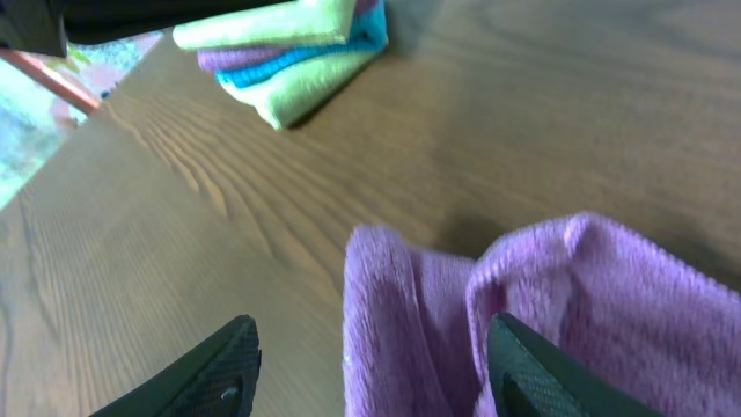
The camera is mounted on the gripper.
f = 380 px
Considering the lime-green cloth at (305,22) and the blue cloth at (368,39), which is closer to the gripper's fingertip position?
The lime-green cloth.
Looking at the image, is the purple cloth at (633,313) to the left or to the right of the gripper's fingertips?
Right.
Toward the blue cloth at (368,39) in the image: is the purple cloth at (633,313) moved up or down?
Up.
